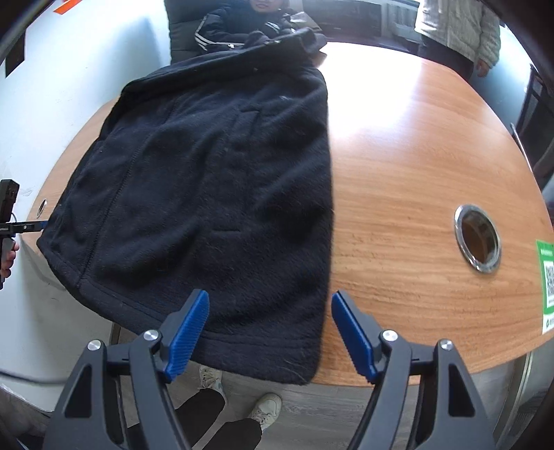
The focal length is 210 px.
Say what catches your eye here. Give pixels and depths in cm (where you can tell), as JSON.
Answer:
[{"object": "table", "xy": [415, 172], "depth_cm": 12.7}, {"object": "green QR sticker", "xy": [546, 283]}, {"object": "jacket", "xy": [207, 180], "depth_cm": 16.2}]

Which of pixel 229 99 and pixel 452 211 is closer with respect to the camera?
pixel 452 211

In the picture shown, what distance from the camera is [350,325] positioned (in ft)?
0.263

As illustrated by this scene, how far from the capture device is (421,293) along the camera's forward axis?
3.79 inches

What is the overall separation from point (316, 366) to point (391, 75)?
1.090ft

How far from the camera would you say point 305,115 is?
0.163m

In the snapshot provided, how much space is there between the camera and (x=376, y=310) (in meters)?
0.100

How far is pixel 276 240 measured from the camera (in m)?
0.131

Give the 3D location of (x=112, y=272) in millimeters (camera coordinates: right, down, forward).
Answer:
(-138, 33, 146)

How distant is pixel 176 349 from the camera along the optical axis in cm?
6.7

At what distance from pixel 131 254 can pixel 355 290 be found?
166 mm

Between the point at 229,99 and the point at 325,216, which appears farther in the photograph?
the point at 229,99

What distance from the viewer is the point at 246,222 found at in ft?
0.455

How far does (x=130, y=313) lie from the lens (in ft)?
0.429

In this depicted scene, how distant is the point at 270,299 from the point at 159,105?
33.6cm

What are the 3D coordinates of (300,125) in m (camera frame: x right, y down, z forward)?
(0.026, -0.093, 0.163)

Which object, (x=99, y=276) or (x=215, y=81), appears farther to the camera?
(x=215, y=81)

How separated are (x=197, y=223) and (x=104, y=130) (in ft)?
1.208
